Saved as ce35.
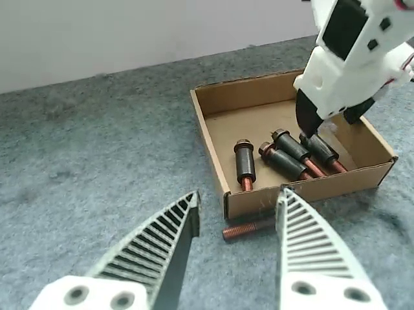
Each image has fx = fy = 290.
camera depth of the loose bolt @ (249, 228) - 0.25 m
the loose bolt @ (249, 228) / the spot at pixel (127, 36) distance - 0.33 m
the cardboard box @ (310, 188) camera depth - 0.25 m
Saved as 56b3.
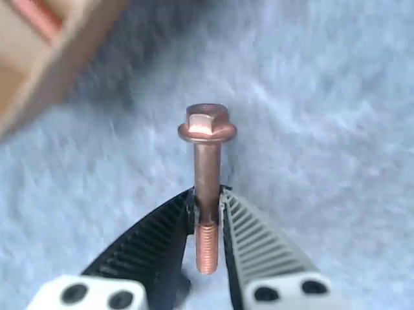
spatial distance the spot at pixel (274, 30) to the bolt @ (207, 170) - 0.05 m
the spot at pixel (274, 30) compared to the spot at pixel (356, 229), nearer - the spot at pixel (274, 30)
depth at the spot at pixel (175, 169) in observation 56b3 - 0.13 m
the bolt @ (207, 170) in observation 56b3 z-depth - 0.11 m
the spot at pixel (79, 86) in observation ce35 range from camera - 0.43 m
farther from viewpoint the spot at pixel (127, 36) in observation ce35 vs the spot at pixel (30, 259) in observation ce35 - the spot at pixel (127, 36) in observation ce35
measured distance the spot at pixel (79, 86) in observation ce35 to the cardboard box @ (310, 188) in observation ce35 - 0.35 m
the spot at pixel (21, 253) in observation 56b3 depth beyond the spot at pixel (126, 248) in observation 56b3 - 0.07 m
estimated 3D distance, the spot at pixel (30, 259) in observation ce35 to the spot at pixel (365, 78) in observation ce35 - 0.29 m
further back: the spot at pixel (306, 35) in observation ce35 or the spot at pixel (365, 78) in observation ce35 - the spot at pixel (306, 35) in observation ce35
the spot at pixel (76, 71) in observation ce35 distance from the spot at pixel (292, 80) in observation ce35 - 0.31 m
